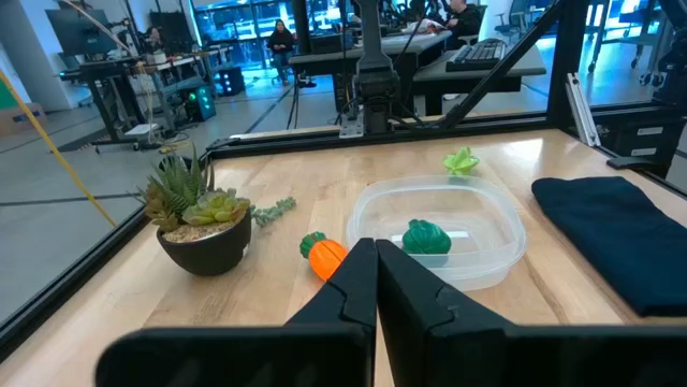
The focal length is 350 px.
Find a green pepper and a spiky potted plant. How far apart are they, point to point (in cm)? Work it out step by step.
Green pepper: pixel (425, 238), depth ≈ 33.1 cm
Spiky potted plant: pixel (201, 216), depth ≈ 37.1 cm
Gap in the image plane ≈ 23.2 cm
Depth gap = 37.1 - 33.1 = 4.0 cm
Straight-line distance = sqrt(gap in the image plane^2 + depth gap^2) = sqrt(23.2^2 + 4.0^2) = 23.5 cm
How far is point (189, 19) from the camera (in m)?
4.429
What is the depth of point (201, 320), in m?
0.332
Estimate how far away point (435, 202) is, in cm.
44.8
